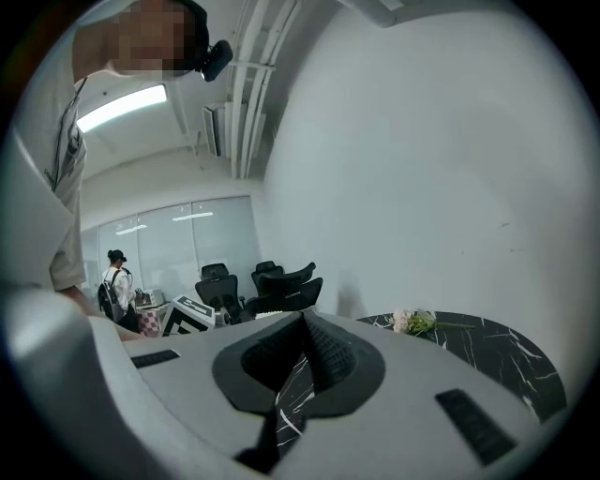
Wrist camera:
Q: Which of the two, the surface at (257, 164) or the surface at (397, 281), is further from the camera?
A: the surface at (257, 164)
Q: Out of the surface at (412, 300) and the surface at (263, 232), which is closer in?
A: the surface at (412, 300)
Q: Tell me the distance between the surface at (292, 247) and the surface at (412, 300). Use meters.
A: about 1.41m
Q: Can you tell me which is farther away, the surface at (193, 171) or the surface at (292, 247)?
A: the surface at (193, 171)
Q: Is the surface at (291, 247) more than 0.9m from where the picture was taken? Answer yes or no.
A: yes
